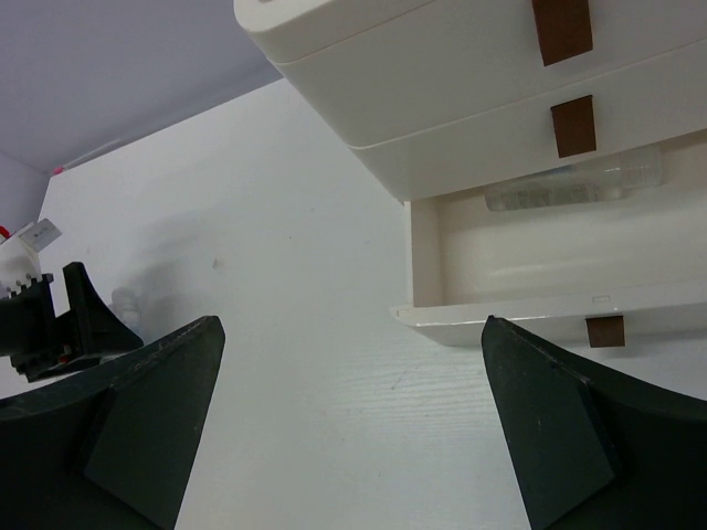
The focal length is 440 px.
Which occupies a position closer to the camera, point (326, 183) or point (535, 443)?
point (535, 443)

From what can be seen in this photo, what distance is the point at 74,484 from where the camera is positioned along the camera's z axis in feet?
0.236

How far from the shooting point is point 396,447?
1.143ft

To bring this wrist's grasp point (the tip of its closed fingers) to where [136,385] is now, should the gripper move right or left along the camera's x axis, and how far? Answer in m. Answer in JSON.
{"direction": "left", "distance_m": 0.045}

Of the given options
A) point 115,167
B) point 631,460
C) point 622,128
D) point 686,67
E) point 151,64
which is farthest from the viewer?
point 115,167

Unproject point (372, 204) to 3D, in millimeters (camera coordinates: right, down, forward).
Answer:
(23, -59, 440)

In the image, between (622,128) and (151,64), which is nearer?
(622,128)

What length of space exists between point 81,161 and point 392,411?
30.07 inches

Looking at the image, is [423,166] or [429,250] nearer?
[423,166]

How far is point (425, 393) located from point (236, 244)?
28.7cm

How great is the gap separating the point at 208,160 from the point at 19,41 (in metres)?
0.287

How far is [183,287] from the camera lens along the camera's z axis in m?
0.538

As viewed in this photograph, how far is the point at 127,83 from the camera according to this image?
0.639m

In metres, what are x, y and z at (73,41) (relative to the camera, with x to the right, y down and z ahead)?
(-0.364, -0.293, 0.567)

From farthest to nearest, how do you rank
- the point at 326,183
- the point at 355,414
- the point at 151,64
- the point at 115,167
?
the point at 115,167 > the point at 151,64 > the point at 326,183 > the point at 355,414

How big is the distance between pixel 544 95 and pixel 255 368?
1.157ft

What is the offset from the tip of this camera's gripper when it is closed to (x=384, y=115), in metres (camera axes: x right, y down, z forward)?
(0.019, -0.102, 0.091)

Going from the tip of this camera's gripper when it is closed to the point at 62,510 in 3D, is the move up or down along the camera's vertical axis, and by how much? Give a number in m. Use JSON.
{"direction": "down", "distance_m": 0.020}

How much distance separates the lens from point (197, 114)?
0.671 meters

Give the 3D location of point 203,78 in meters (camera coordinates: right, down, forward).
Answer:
(-0.212, -0.268, 0.628)

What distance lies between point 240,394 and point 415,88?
1.132 ft

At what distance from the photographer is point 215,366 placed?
144mm

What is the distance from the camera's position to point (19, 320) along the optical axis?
423 millimetres

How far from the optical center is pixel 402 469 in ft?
1.117

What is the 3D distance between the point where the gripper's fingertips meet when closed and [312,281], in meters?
0.298

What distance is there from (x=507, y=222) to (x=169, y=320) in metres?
0.404

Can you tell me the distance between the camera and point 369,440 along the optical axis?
1.185ft
